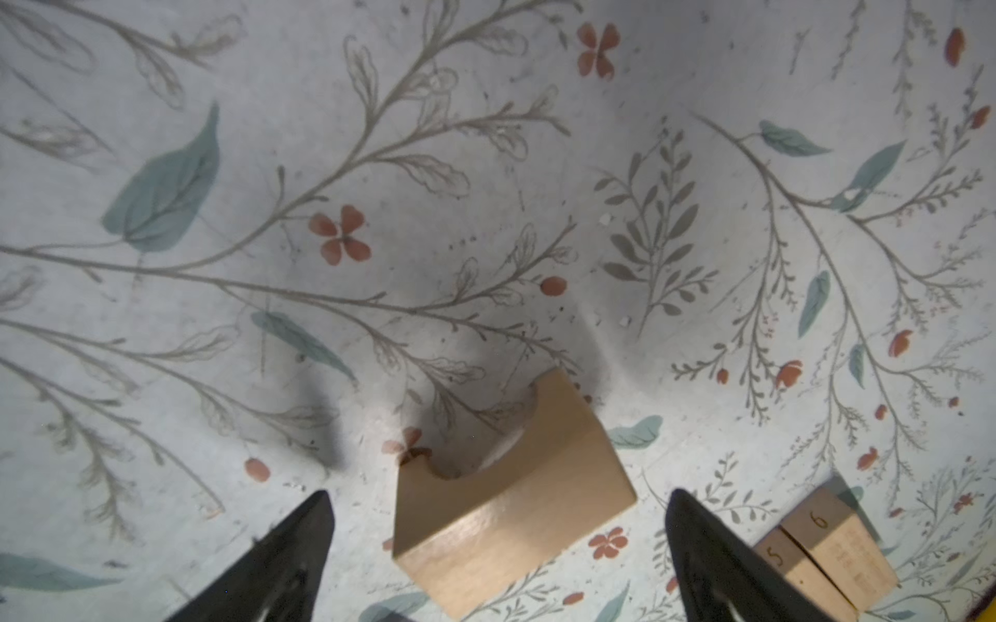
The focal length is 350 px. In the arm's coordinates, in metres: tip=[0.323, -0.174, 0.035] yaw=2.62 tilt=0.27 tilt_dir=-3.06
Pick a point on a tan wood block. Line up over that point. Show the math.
Tan wood block: at (482, 525)
Where the gripper would land: (495, 513)
Gap right in the picture ~ -0.005 m
Gap up in the picture ~ 0.004 m
Picture right, in the arm's axes = (cos(yaw), sin(yaw)) = (cos(2.62), sin(2.62)) = (-0.867, 0.498)
Picture up, in the arm's axes = (-sin(yaw), cos(yaw)) = (-0.498, -0.867)
Move = gap right * picture right + gap up * picture up = -0.005 * (-0.867, 0.498) + 0.004 * (-0.498, -0.867) = (0.002, -0.006) m
New position = tip + move = (0.323, -0.174) + (0.002, -0.006) = (0.325, -0.180) m
Distance to move = sqrt(0.002**2 + (-0.006)**2) = 0.006 m
Lined up to begin with (within 0.02 m)? 0.006 < 0.02, so yes
